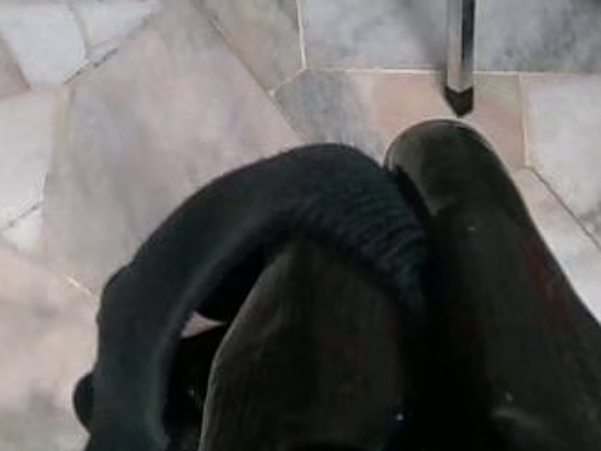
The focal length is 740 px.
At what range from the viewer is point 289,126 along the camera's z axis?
763 millimetres

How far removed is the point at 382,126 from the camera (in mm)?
782

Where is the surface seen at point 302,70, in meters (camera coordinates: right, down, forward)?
(0.002, -0.166, 0.786)

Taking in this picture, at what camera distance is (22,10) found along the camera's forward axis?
2.473 ft

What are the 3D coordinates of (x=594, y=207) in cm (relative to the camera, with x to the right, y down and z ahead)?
(31.8, -2.0, 80.1)

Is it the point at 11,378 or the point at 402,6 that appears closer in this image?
the point at 11,378

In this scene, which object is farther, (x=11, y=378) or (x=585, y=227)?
(x=585, y=227)

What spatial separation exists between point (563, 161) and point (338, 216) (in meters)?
0.798

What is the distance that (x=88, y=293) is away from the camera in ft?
2.215

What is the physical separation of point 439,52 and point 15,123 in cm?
45.7

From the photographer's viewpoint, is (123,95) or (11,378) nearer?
(11,378)

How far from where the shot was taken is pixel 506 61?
2.747 ft

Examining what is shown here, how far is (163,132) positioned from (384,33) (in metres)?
0.272

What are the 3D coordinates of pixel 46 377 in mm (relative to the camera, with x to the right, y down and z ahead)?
(-225, 135, 647)

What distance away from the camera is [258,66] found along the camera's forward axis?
2.553 feet

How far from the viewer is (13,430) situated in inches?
24.75

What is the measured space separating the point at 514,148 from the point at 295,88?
0.247 meters

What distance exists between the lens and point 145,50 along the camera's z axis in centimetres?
76.2

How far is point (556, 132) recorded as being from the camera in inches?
32.29

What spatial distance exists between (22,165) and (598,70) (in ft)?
2.109

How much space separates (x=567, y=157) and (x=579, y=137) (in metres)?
0.032
